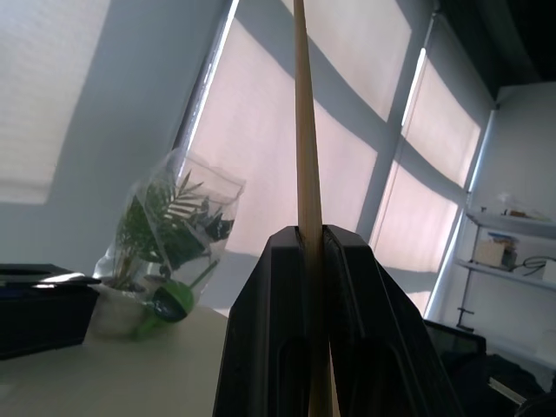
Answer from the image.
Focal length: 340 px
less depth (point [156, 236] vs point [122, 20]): point [156, 236]
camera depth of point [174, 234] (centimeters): 56.0
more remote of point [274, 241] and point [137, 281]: point [137, 281]
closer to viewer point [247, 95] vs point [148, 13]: point [148, 13]
